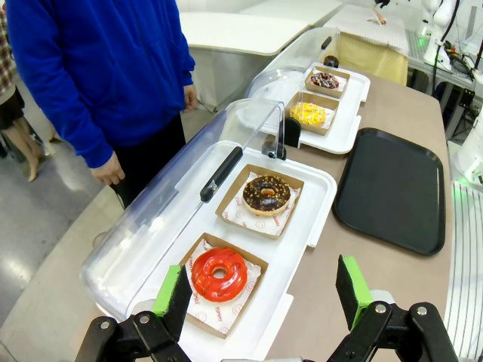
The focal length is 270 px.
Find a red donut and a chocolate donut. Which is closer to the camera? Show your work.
Red donut: at (216, 289), depth ≈ 39.9 cm
Chocolate donut: at (267, 192), depth ≈ 53.6 cm
Comparison: 39.9 < 53.6
Closer to the camera: red donut
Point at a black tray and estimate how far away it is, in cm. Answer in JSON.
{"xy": [389, 199], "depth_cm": 54.6}
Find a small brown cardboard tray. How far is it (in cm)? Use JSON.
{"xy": [215, 241], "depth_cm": 46.8}
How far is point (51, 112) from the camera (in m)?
0.527
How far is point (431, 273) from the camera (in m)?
0.425
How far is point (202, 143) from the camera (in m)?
0.419
